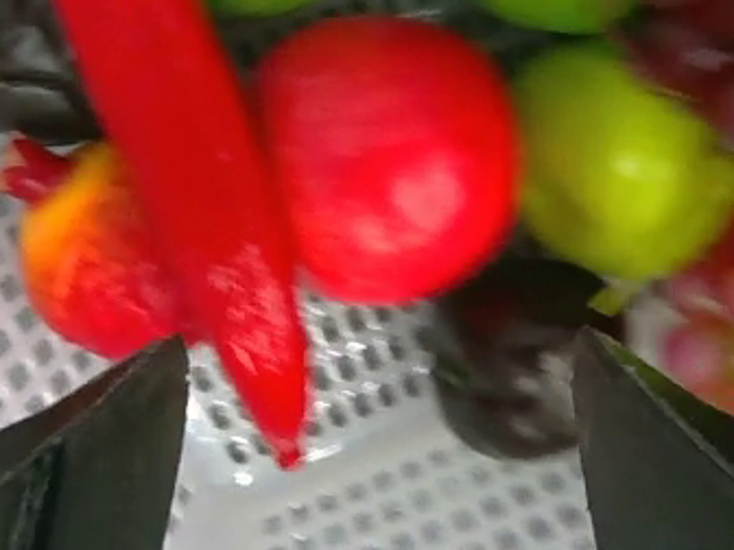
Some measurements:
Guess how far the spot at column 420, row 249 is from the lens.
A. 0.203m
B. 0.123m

A

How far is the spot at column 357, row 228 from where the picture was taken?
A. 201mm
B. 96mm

A

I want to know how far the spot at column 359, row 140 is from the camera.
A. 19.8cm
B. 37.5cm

A

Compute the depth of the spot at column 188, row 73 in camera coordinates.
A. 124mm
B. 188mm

B

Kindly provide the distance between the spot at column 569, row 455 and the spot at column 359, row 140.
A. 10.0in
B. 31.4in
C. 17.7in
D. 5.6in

D

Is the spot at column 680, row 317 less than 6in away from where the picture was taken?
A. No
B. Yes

A

